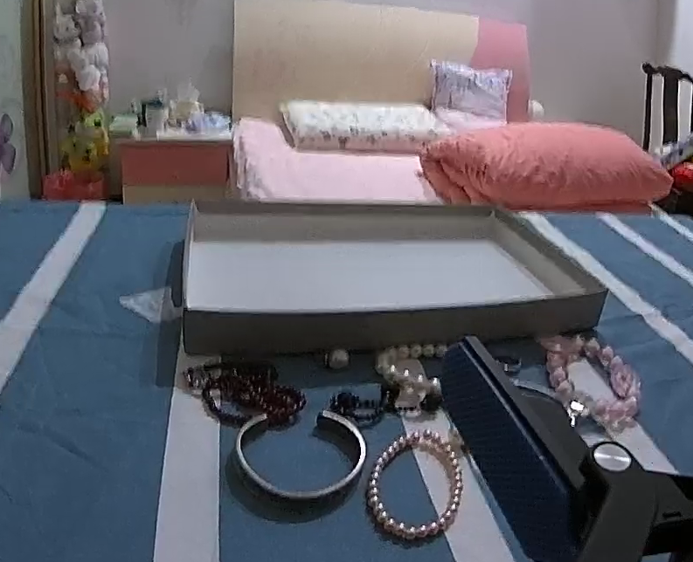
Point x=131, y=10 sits 198.5 cm from the camera.
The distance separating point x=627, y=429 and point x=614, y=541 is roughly 28.9 cm.
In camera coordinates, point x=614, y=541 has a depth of 6.0 cm.
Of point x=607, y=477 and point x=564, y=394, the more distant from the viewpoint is point x=564, y=394.
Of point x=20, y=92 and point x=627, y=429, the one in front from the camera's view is point x=627, y=429.
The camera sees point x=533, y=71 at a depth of 258.0 cm.
